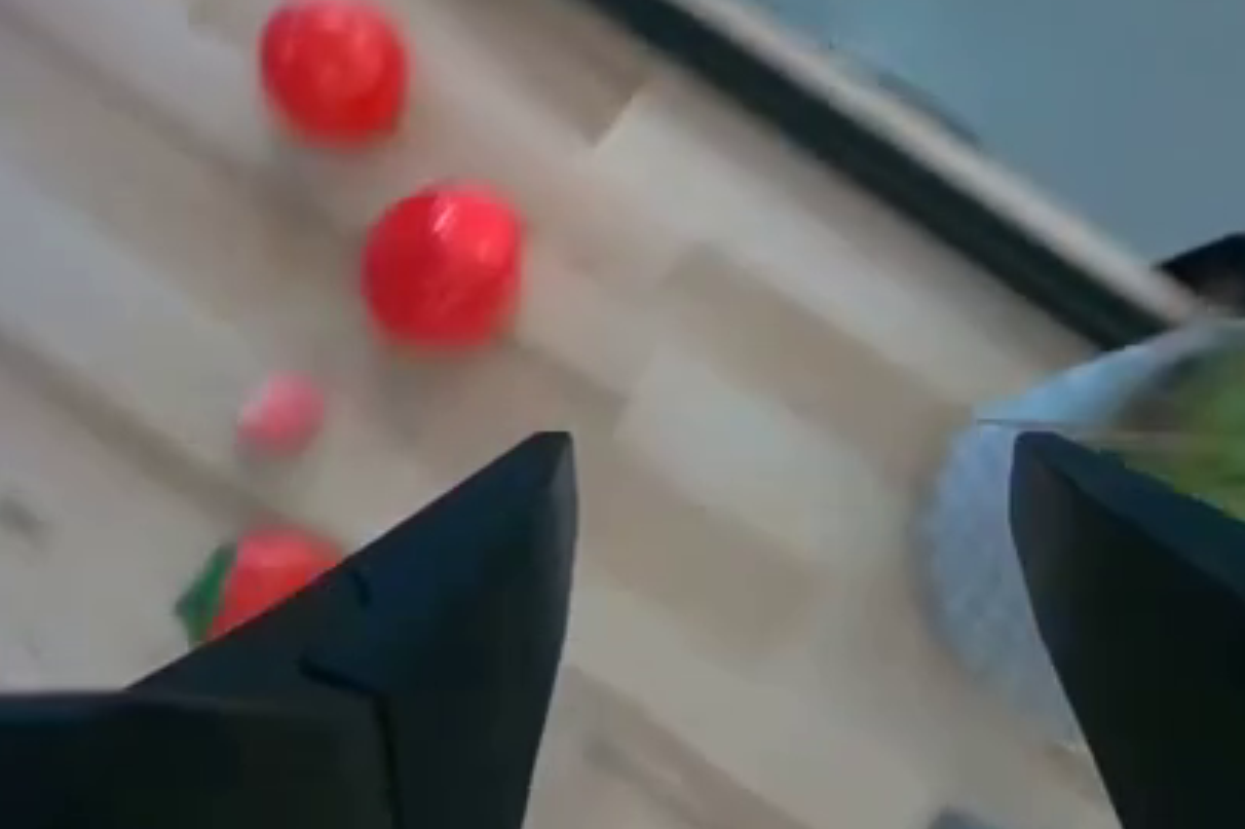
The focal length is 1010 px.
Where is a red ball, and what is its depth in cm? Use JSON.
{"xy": [331, 44], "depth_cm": 35.9}
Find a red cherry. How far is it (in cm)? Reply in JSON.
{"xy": [281, 559], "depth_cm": 32.3}
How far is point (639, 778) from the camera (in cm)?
35.4
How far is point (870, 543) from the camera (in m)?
0.384
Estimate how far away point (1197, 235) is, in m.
1.373
